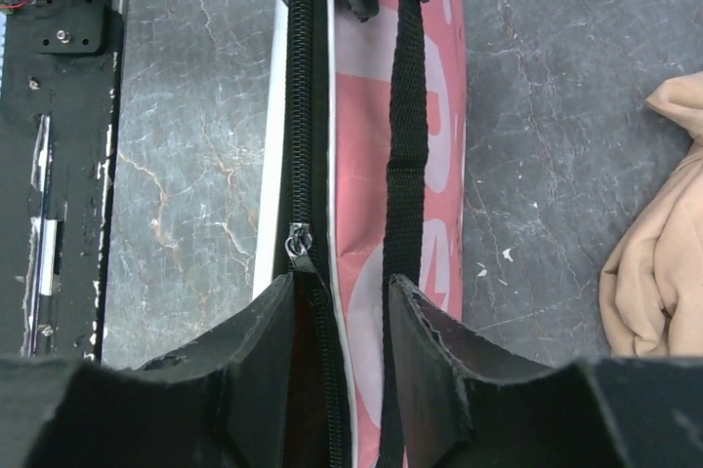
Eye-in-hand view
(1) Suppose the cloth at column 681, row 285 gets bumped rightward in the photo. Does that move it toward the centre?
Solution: no
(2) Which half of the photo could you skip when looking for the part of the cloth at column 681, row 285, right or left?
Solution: left
